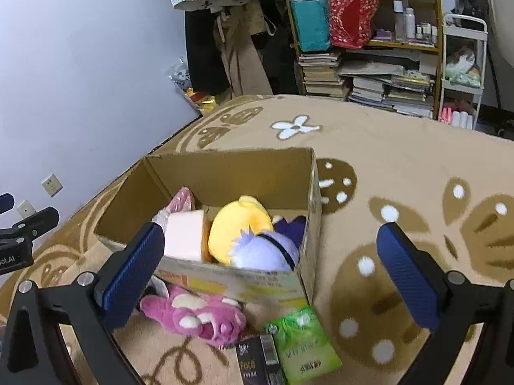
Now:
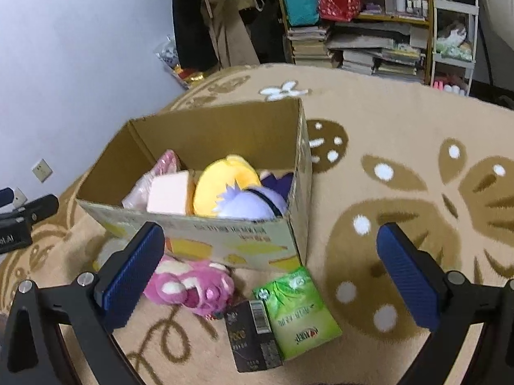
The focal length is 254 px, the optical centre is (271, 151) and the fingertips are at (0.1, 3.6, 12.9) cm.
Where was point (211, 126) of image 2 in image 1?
[225, 168]
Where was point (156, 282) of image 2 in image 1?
[173, 315]
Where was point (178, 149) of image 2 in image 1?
[193, 186]
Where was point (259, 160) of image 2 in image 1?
[271, 201]
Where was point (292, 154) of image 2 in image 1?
[303, 201]
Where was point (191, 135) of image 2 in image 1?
[206, 175]
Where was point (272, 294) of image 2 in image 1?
[281, 329]
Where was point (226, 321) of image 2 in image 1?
[237, 352]
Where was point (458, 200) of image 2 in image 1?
[459, 241]
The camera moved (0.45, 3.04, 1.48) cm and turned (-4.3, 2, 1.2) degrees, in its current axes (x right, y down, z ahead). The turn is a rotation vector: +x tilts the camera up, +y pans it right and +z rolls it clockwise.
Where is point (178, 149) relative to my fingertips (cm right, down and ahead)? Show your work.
In image 1: (193, 186)
Lens distortion: too large to triangulate
Depth ≈ 34.2 cm
Right of the camera ≈ -13.1 cm
Down from the camera ≈ -0.3 cm
Offset = (right, down, depth) - fingertips = (-13.1, -0.3, 34.2) - (0.1, 3.6, 12.9) = (-13.2, -3.9, 21.3) cm
If I closed now, would that point be between the fingertips? no
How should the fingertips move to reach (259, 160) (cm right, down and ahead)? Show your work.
In image 1: (271, 201)
Lens distortion: small
With the camera's turn undone = (271, 201) rotated by (4.3, -2, -1.2) degrees = (263, 182)
Parallax in y = 182 - 160 = 22 px
Pixels from centre = 182 - 151 = 31 px
Depth = (focal length * move down - pixels from centre * move ahead) / parallax = (254 * 3.04 - 31 * 1.48) / 22 = (772.16 - 45.88) / 22 = 726.28 / 22 = 33.0 cm
Right of the camera = (x - centre x) * depth / focal length = (259 - 271) * 33.0 / 254 = -1.6 cm
Down from the camera = (y - centre y) * depth / focal length = (160 - 151) * 33.0 / 254 = 1.2 cm
Offset = (right, down, depth) - fingertips = (-1.6, 1.2, 33.0) - (0.1, 3.6, 12.9) = (-1.7, -2.4, 20.1) cm
If I closed now, would that point be between the fingertips? no
